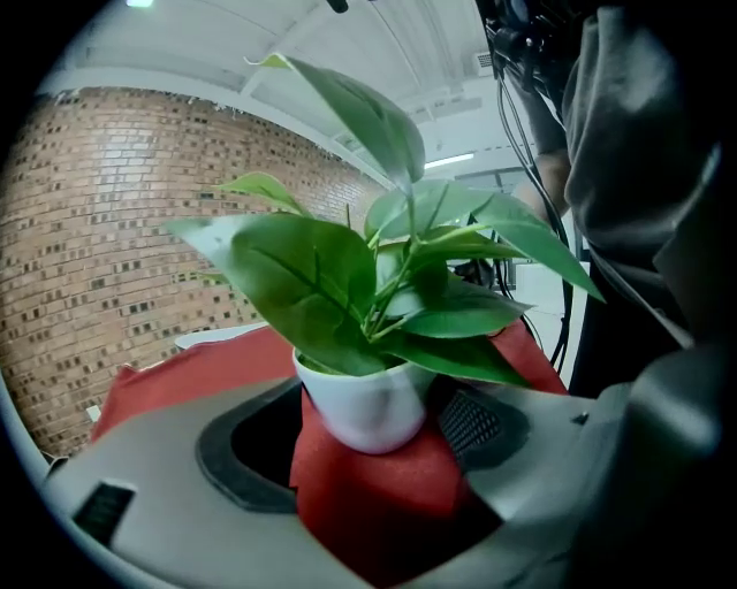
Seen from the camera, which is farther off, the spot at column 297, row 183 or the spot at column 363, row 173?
The spot at column 363, row 173

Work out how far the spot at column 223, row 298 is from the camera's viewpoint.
~116 cm

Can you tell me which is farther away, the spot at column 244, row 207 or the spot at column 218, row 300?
The spot at column 244, row 207

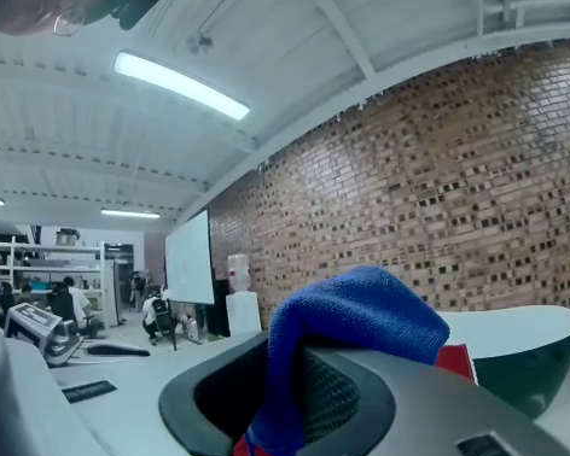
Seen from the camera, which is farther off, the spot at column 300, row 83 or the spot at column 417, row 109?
The spot at column 300, row 83

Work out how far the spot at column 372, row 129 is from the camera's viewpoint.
~171 cm

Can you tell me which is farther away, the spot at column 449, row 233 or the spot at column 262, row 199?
The spot at column 262, row 199

